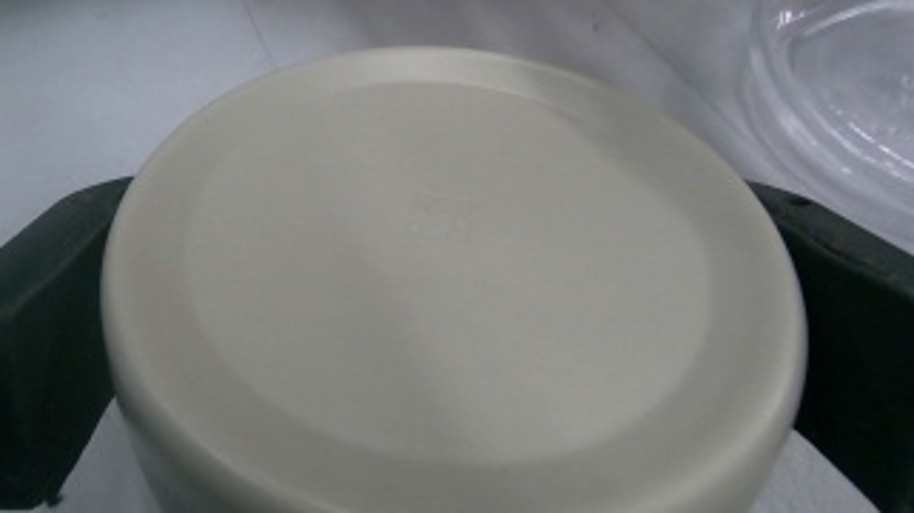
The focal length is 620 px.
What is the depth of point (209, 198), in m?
0.07
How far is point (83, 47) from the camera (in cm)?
17.7
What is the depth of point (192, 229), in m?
0.07
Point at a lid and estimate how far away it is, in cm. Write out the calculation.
Position in the image: (451, 289)
Edge pixels: (101, 280), (795, 280)
Span in the image = 795 − 101 = 694 px
True span ≈ 7.4 cm
Depth = focal length × true span ÷ span in the image = 620 × 7.4 ÷ 694 = 6.6 cm
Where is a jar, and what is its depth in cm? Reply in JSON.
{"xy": [878, 101], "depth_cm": 14.6}
